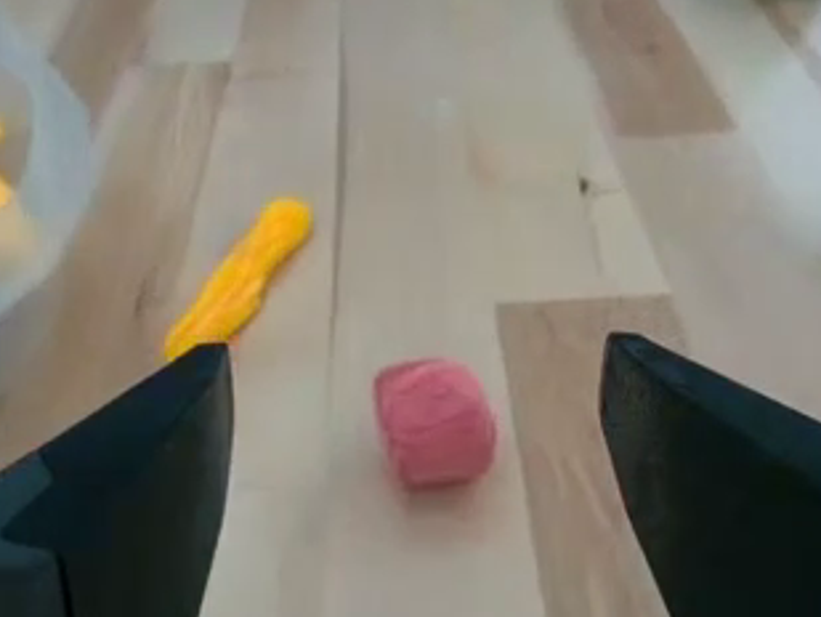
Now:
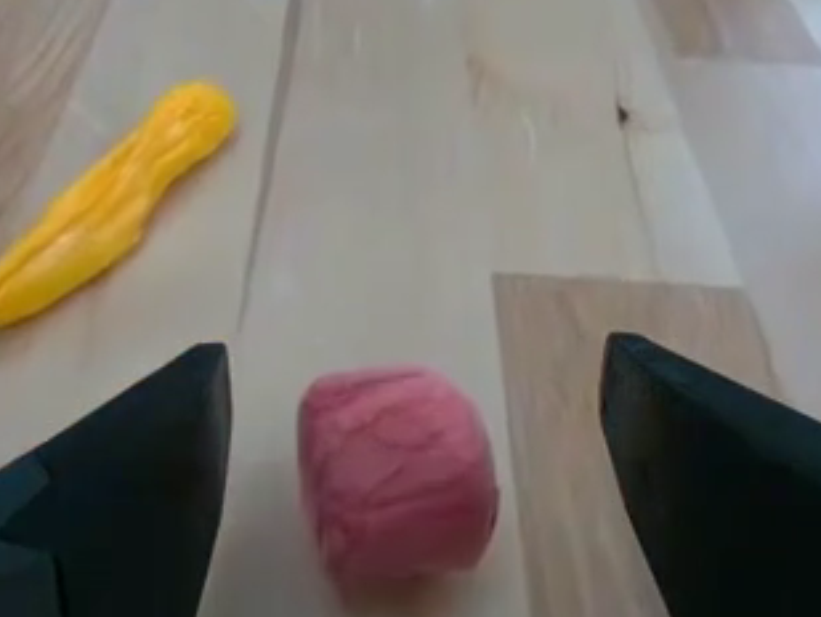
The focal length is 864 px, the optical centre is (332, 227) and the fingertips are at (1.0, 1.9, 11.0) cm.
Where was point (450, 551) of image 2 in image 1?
[467, 459]
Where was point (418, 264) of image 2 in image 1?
[444, 301]
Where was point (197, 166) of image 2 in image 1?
[290, 254]
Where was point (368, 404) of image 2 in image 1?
[410, 376]
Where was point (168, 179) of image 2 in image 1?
[272, 265]
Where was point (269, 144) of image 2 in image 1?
[336, 234]
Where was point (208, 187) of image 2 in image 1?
[299, 267]
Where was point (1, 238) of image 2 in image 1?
[168, 315]
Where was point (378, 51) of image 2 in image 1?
[406, 160]
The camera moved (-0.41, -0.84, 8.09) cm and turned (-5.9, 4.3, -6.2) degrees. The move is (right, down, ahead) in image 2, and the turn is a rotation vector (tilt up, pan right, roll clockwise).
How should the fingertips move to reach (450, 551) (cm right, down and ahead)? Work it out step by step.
Match in image 1: (467, 459)
Lens distortion: small
Corrected for the turn = (467, 459) rotated by (5.9, -4.3, 6.2) degrees = (379, 374)
Disparity in y = 374 - 551 = -177 px
Pixels from centre = 374 - 227 = 147 px
Depth = (focal length * move down - pixels from centre * move ahead) / disparity = (864 * (-0.84) - 147 * 8.09) / (-177) = (-725.76 - 1189.23) / (-177) = -1914.99 / (-177) = 10.8 cm
Right of the camera = (x - centre x) * depth / focal length = (450 - 332) * 10.8 / 864 = 1.5 cm
Down from the camera = (y - centre y) * depth / focal length = (551 - 227) * 10.8 / 864 = 4.1 cm
From the fingertips = (right, down, depth) - fingertips = (1.5, 4.1, 10.8) - (1.0, 1.9, 11.0) = (0.5, 2.2, -0.2) cm
Between the fingers? no
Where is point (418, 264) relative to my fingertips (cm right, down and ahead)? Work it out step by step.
Match in image 1: (444, 301)
Lens distortion: small
Corrected for the turn = (444, 301) rotated by (5.9, -4.3, 6.2) degrees = (375, 220)
Disparity in y = 220 - 264 = -44 px
Pixels from centre = 220 - 227 = -7 px
Depth = (focal length * move down - pixels from centre * move ahead) / disparity = (864 * (-0.84) - (-7) * 8.09) / (-44) = (-725.76 - (-56.63)) / (-44) = -669.13 / (-44) = 15.2 cm
Right of the camera = (x - centre x) * depth / focal length = (418 - 332) * 15.2 / 864 = 1.5 cm
Down from the camera = (y - centre y) * depth / focal length = (264 - 227) * 15.2 / 864 = 0.7 cm
From the fingertips = (right, down, depth) - fingertips = (1.5, 0.7, 15.2) - (1.0, 1.9, 11.0) = (0.5, -1.2, 4.2) cm
Between the fingers? no
